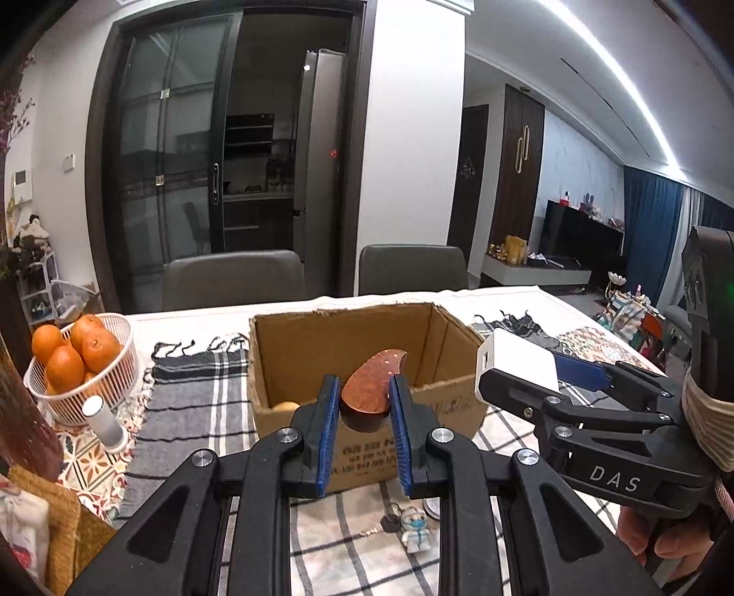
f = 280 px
1. Is the camera closer to pixel (x=491, y=396) than to pixel (x=345, y=160)?
[A] Yes [B] No
A
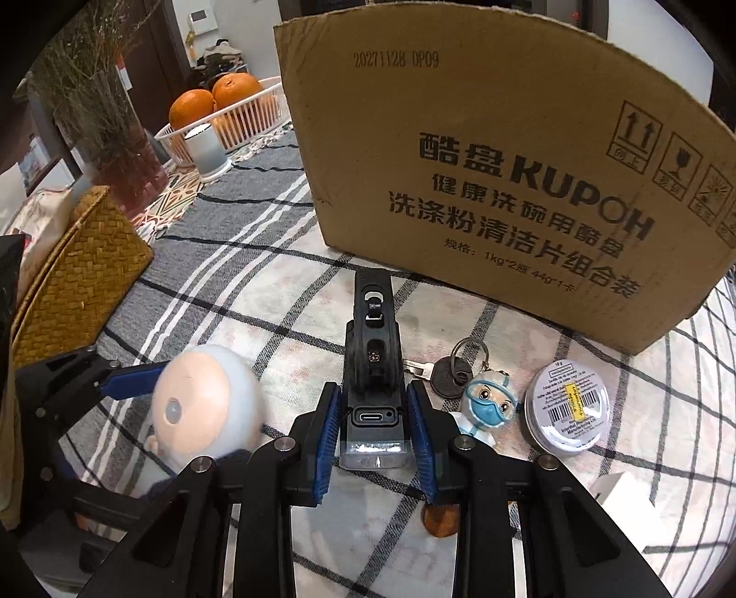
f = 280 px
2. Is the camera closer to pixel (x=526, y=255) than to pixel (x=180, y=250)?
[A] Yes [B] No
A
